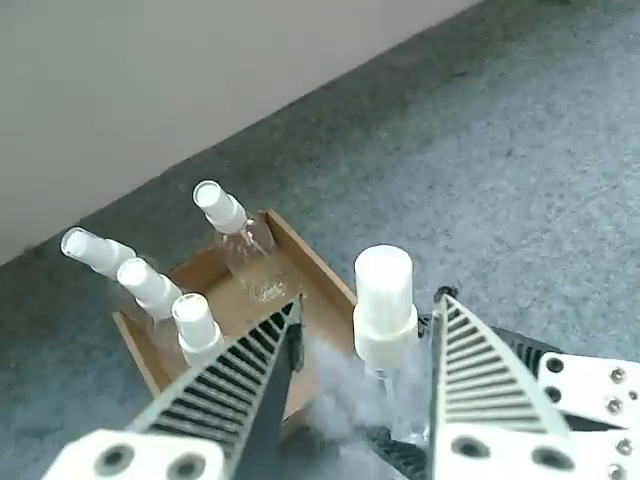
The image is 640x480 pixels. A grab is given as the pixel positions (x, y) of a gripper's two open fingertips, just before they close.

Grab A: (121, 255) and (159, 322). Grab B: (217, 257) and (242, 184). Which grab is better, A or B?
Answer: B

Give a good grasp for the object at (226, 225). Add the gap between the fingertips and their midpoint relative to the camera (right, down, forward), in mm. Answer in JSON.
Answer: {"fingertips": [[175, 241], [266, 186]], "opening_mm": 69, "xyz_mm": [-63, -17, 296]}

